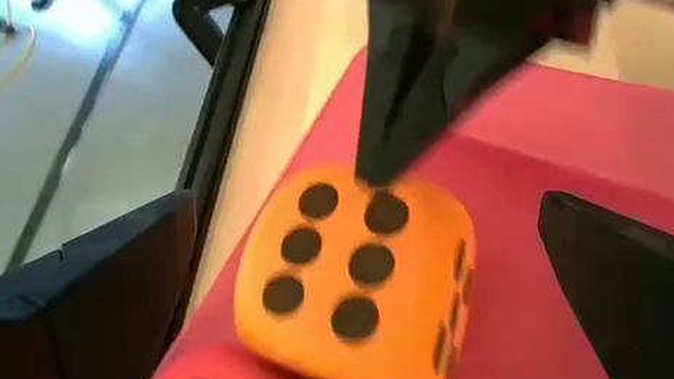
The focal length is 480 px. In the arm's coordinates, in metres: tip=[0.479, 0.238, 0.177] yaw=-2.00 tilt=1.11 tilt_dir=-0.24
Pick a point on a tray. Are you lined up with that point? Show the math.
Tray: at (519, 212)
Where the gripper would land, going straight down: (425, 315)
Error right in the image ≈ 0.045 m
Error up in the image ≈ 0.071 m
Image right, in the arm's axes = (cos(yaw), sin(yaw)) = (cos(-2.00), sin(-2.00)) = (-0.416, -0.909)
Image up, in the arm's axes = (-sin(yaw), cos(yaw)) = (0.909, -0.416)
Move = error right × image right + error up × image up = 0.045 × (-0.416, -0.909) + 0.071 × (0.909, -0.416) = (0.046, -0.070) m
New position = tip + move = (0.479, 0.238) + (0.046, -0.070) = (0.525, 0.168) m
Length of the move = √(0.046² + (-0.070)²) = 0.084 m
Lined up (within 0.02 m)? 0.084 ≥ 0.02, so no
